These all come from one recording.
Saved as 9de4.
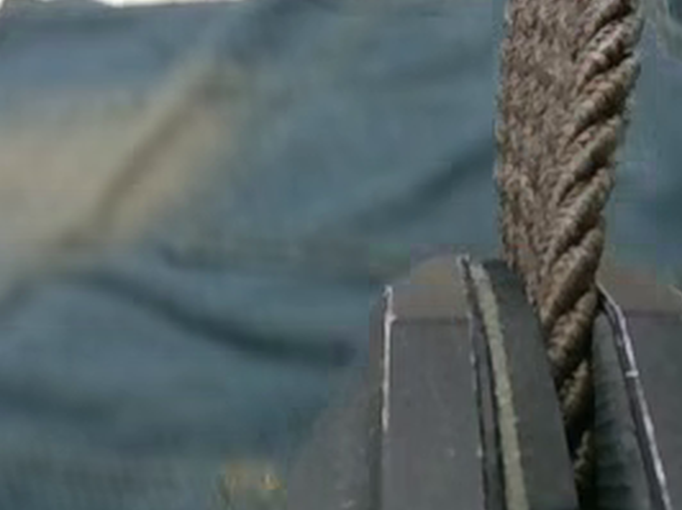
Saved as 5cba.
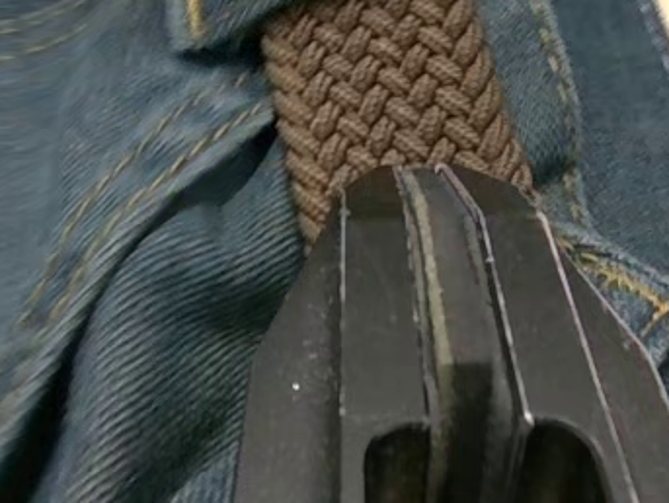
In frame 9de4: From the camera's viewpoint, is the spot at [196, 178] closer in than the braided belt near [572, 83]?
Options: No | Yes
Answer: No
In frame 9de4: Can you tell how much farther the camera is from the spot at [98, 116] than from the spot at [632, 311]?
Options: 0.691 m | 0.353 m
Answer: 0.353 m
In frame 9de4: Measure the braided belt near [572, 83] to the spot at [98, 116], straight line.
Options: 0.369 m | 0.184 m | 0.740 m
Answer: 0.369 m
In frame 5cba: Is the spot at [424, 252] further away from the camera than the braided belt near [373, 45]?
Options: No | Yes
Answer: No
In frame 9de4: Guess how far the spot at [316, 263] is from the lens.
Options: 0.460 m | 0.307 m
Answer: 0.307 m
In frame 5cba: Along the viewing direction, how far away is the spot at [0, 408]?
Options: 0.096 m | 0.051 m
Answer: 0.096 m
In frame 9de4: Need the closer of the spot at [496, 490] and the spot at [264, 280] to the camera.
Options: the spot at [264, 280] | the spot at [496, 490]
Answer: the spot at [496, 490]
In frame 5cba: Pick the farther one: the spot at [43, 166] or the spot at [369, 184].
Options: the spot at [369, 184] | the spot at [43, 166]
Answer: the spot at [43, 166]
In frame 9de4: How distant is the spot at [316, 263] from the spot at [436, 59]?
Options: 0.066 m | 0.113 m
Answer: 0.113 m
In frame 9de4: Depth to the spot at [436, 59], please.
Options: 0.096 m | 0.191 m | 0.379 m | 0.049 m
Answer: 0.379 m
